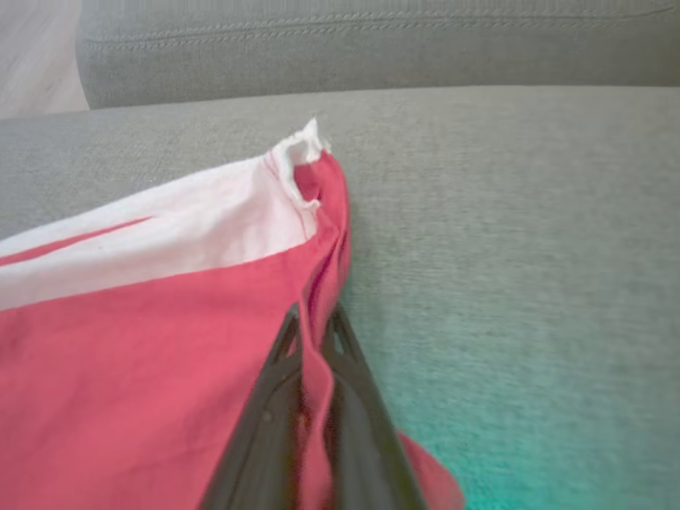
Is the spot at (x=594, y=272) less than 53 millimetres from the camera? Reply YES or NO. NO
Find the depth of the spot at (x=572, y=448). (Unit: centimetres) 8.4 centimetres
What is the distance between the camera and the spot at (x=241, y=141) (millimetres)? 167 millimetres
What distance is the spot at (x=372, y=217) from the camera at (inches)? 5.0 inches
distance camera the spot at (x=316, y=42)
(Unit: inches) 11.2 inches
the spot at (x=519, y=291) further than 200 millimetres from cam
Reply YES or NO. NO
